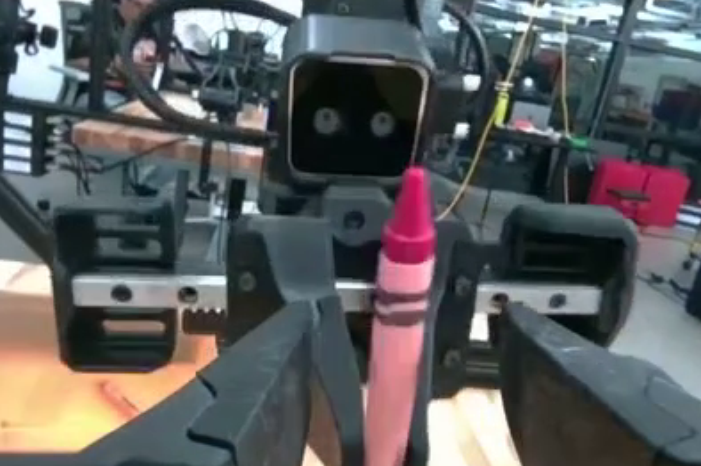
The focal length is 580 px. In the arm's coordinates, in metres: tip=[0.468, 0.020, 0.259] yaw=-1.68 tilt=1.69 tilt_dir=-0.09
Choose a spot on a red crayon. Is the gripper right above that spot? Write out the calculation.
Red crayon: at (404, 278)
Going straight down, the gripper lands at: (397, 432)
Gap right in the picture ≈ -0.007 m
Gap up in the picture ≈ -0.014 m (as if seen from straight overhead; perspective puts the point's pixel above the landing spot)
Picture right, in the arm's axes = (cos(yaw), sin(yaw)) = (cos(-1.68), sin(-1.68)) = (-0.109, -0.994)
Picture up, in the arm's axes = (-sin(yaw), cos(yaw)) = (0.994, -0.109)
Move = gap right × picture right + gap up × picture up = -0.007 × (-0.109, -0.994) + (-0.014) × (0.994, -0.109) = (-0.013, 0.008) m
Goal = tip + move = (0.468, 0.020) + (-0.013, 0.008) = (0.455, 0.028) m
Length of the move = √((-0.013)² + 0.008²) = 0.015 m
Lined up (within 0.02 m)? 0.015 < 0.02, so yes
